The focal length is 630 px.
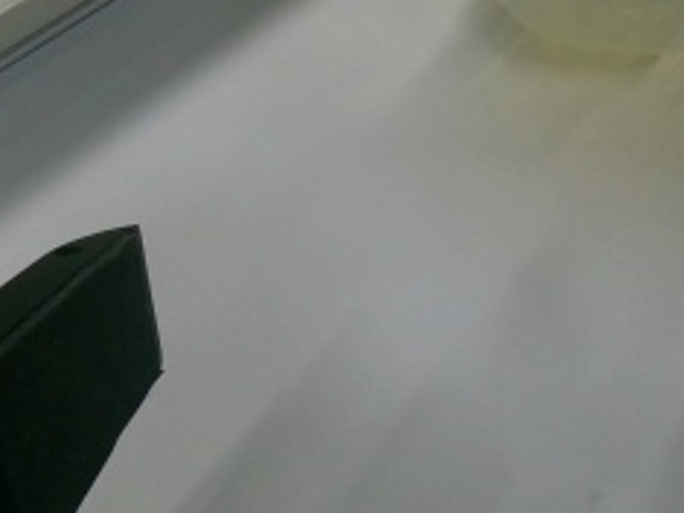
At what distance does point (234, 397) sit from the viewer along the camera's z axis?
137 mm

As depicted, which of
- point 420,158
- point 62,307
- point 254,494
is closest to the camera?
point 62,307

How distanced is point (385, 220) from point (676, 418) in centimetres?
8.0

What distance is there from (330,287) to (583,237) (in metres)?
0.063

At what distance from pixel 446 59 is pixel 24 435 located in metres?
0.154

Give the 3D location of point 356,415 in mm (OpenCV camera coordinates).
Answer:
(3, 34, 133)

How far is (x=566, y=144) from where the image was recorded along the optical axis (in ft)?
0.549

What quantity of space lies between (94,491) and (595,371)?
10.7 centimetres

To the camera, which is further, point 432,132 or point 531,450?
point 432,132

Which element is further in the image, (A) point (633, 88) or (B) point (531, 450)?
(A) point (633, 88)

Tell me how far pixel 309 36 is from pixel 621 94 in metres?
0.093

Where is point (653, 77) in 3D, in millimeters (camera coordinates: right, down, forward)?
(91, -52, 179)

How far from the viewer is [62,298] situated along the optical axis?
0.255 ft

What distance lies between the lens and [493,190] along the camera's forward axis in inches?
6.33

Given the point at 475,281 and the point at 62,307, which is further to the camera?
the point at 475,281

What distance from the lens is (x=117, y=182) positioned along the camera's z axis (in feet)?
0.554

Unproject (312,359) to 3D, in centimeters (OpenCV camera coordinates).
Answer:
(-0.6, 2.3, 14.0)

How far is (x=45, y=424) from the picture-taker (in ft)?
0.241

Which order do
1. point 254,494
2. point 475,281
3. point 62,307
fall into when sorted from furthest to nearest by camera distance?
point 475,281
point 254,494
point 62,307

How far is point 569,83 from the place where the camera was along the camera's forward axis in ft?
0.587

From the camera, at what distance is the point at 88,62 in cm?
19.2

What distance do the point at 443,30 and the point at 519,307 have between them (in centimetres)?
9.5

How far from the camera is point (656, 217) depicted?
154 mm
